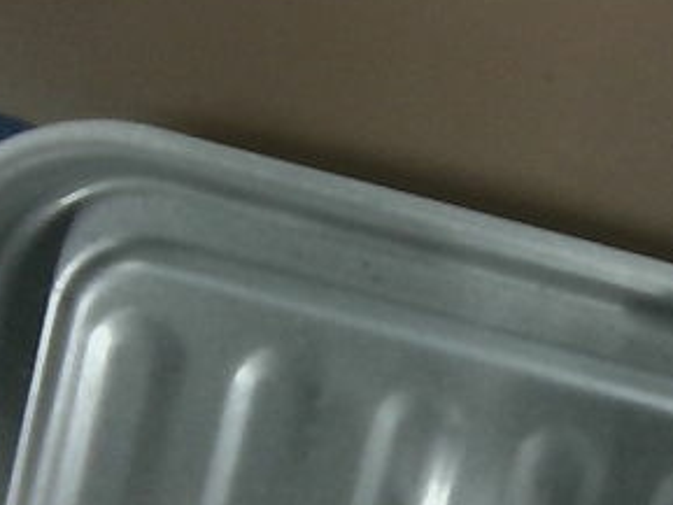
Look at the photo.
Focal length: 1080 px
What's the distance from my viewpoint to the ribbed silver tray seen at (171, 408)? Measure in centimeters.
15.2
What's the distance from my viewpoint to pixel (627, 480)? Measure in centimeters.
14.4
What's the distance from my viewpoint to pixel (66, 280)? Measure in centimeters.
15.1
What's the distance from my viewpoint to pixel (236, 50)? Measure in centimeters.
14.6
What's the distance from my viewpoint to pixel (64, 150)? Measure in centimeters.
13.9
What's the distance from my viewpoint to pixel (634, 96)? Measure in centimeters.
14.0
